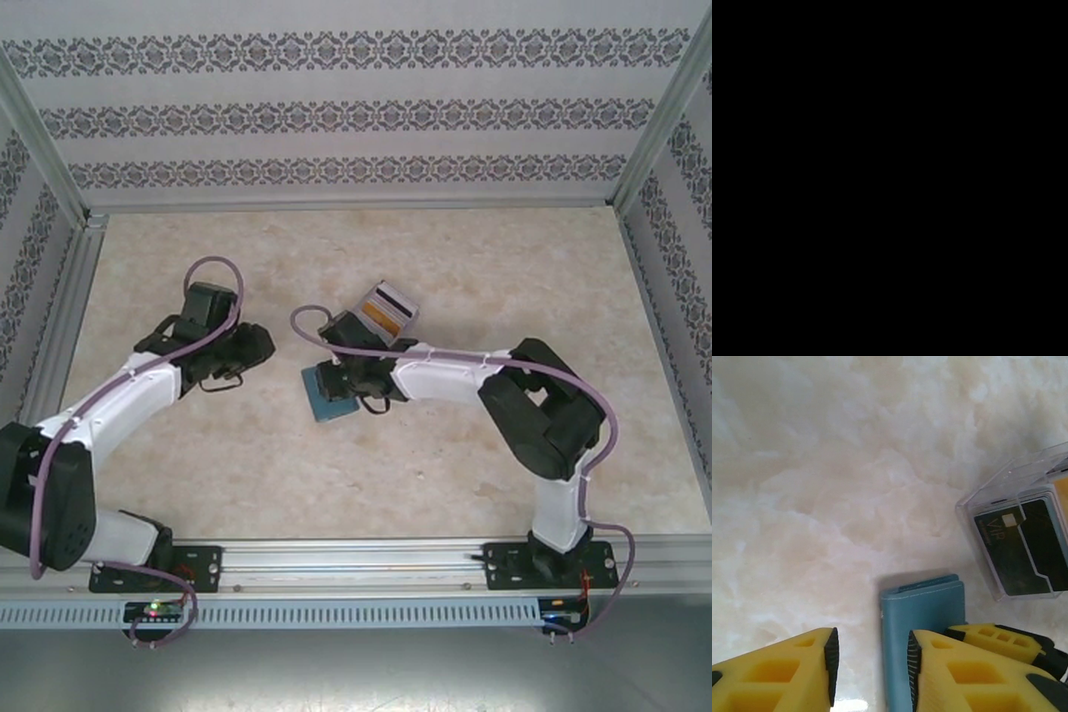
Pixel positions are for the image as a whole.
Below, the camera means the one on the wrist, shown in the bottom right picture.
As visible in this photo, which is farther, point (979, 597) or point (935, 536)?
point (979, 597)

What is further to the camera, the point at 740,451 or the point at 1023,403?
the point at 1023,403

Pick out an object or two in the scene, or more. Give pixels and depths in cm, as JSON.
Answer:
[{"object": "credit cards", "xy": [1021, 545], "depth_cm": 24.2}]

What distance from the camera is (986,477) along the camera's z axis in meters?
0.273

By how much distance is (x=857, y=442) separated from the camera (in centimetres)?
20.1

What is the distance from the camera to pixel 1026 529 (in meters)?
0.234

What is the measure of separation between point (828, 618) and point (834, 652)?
10.7cm

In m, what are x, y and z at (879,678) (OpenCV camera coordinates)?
(-0.007, 0.106, 0.212)

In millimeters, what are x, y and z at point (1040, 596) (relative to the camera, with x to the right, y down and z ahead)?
(129, 54, 256)

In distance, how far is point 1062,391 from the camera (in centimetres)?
34.1

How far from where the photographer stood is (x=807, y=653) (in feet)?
0.234

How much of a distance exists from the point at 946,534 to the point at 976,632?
0.262 feet

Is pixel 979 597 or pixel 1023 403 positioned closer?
pixel 979 597

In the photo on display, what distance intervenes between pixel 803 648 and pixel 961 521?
0.203 meters

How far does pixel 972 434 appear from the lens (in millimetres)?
263

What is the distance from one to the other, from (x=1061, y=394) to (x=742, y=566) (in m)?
0.375

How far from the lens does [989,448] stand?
0.274 meters

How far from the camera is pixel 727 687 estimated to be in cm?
5.6
